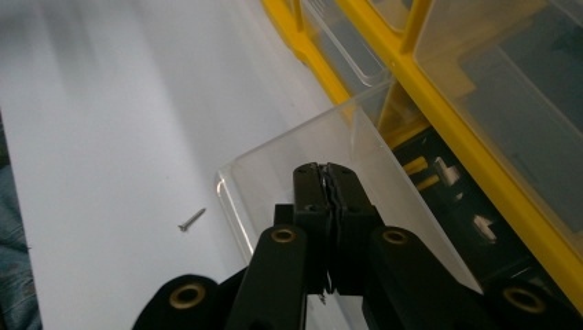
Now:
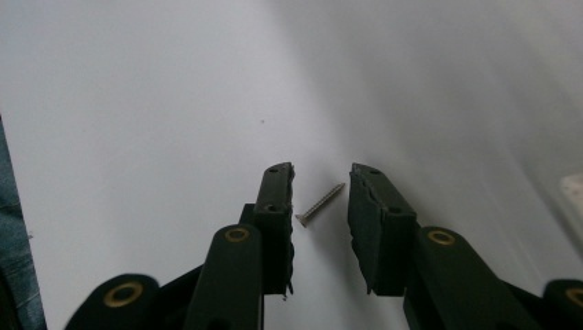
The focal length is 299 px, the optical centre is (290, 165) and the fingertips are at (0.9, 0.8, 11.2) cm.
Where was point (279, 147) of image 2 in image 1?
[176, 191]
